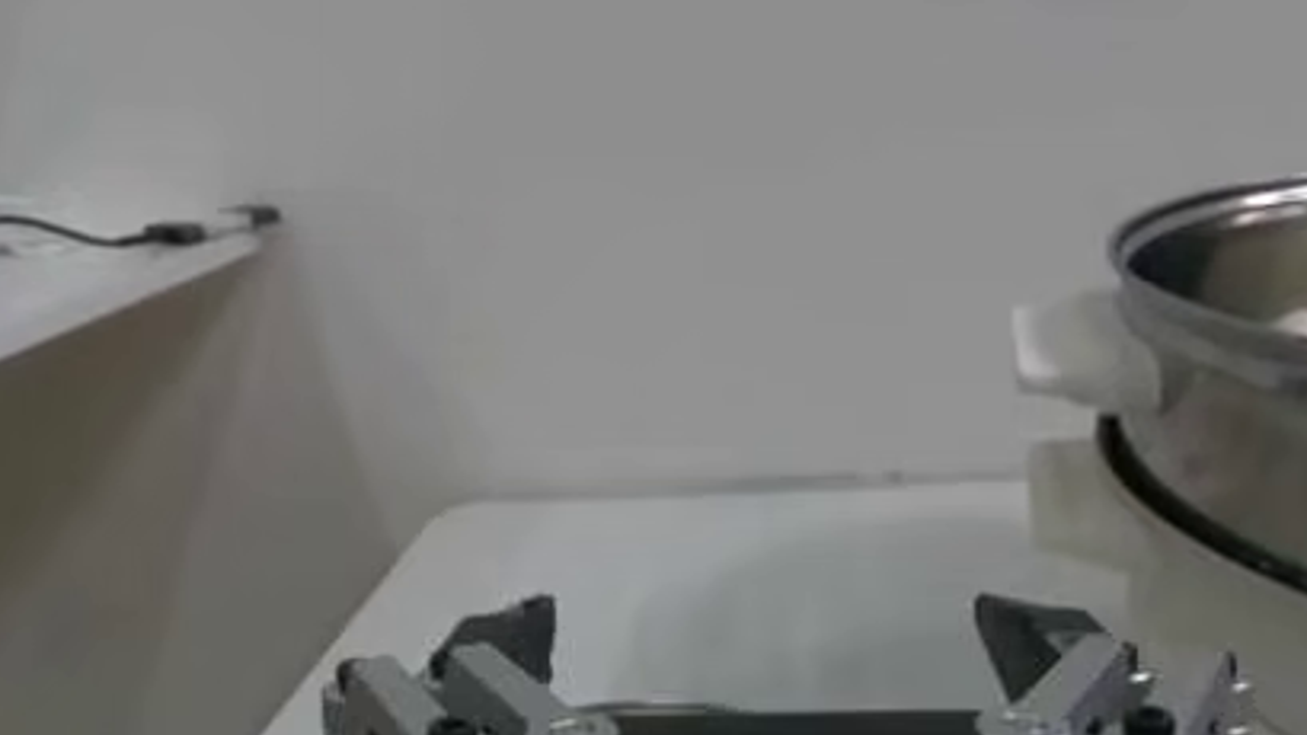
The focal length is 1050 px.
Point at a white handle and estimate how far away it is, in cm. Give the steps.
Pixel: (1081, 359)
Opposite edges: (1014, 351), (1148, 351)
Apparent span = 1148 - 1014 = 134 px
Real span ≈ 4.5 cm
Distance from the camera = focal length * real span / apparent span = 1050 * 4.5 / 134 = 35.3 cm
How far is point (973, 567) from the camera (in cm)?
60.0
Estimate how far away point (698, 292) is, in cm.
69.0
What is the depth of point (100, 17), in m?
0.687
